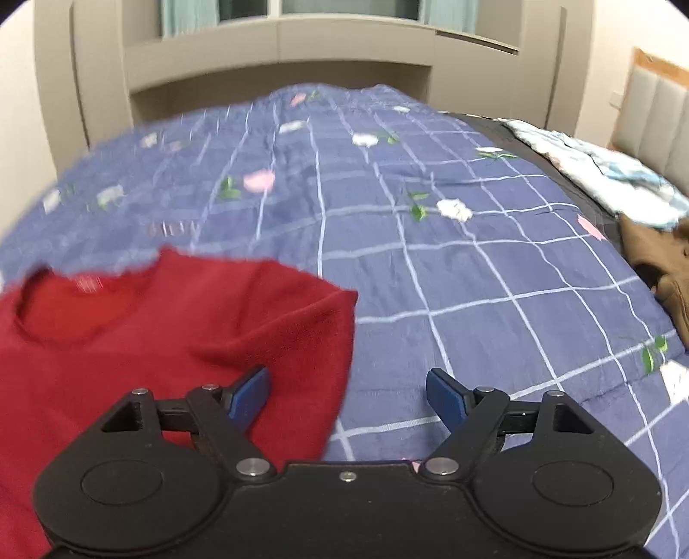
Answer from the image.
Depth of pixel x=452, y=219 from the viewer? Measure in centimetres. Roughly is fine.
29 cm
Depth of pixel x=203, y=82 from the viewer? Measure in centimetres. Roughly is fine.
114 cm
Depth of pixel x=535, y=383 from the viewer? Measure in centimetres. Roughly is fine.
16 cm
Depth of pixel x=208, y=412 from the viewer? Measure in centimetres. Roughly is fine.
8 cm
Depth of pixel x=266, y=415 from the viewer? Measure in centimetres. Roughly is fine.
13 cm
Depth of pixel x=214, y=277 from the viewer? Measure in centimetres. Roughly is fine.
21 cm
